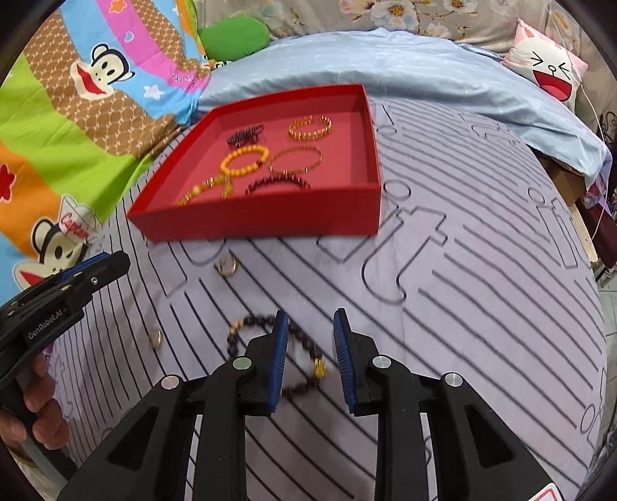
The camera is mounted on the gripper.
estimated depth of the surface at column 301, row 376: 13.5 cm.
estimated depth of the red tray at column 270, row 220: 17.2 cm.
estimated depth of the surface at column 354, row 334: 9.7 cm.
estimated depth of the surface at column 349, row 89: 26.6 cm.
